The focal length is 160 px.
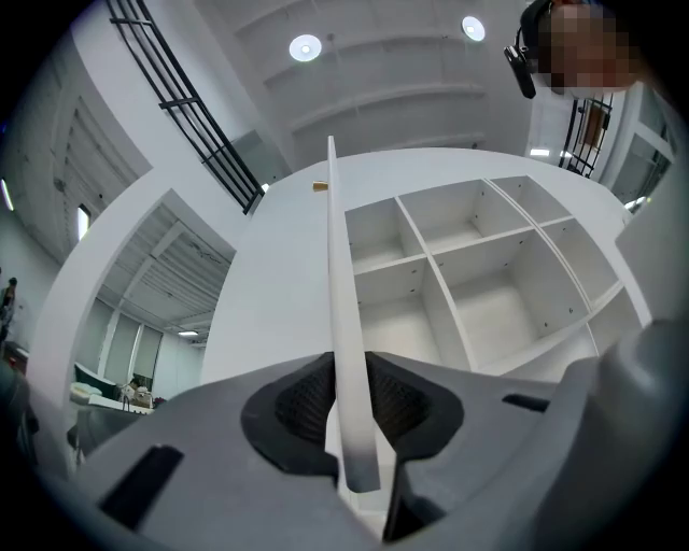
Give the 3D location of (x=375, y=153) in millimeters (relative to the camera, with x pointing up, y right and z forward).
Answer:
(1377, 337, 1590)

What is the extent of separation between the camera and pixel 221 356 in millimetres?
753

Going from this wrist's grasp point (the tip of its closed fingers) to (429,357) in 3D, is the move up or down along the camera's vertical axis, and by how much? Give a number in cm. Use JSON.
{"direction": "down", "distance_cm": 22.7}

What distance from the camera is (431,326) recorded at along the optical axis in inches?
20.40

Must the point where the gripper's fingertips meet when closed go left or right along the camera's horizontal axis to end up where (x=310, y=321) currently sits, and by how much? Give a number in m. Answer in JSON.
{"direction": "left", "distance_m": 0.164}

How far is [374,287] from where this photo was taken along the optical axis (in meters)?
0.521

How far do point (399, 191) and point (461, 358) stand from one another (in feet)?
3.451

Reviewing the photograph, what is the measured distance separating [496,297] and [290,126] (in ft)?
16.892

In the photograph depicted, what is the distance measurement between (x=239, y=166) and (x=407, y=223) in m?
2.433

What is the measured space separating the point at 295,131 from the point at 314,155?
2.741 ft

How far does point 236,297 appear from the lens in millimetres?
976

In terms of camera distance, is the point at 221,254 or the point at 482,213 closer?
the point at 482,213

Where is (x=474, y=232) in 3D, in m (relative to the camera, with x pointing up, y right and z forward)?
(0.199, 0.625, 0.658)

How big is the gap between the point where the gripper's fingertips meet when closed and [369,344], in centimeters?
50.6

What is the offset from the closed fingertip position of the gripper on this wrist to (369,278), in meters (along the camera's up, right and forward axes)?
(0.041, 0.063, 0.363)

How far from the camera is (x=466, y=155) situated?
1086 millimetres

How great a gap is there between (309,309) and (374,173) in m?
1.243

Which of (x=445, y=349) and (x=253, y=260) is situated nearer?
(x=445, y=349)

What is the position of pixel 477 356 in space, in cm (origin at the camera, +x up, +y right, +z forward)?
(-27.9, 44.2, 42.2)

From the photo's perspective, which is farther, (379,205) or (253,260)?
(253,260)

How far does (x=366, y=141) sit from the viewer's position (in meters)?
3.738

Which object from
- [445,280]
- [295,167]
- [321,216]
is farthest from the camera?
[295,167]

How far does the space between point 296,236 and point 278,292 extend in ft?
1.429

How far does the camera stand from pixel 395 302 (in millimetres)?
611

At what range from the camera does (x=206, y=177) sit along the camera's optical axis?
1.054m

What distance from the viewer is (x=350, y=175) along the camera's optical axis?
1381 millimetres

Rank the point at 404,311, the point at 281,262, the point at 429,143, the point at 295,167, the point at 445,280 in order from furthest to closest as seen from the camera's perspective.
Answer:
the point at 429,143 > the point at 295,167 > the point at 281,262 > the point at 404,311 > the point at 445,280
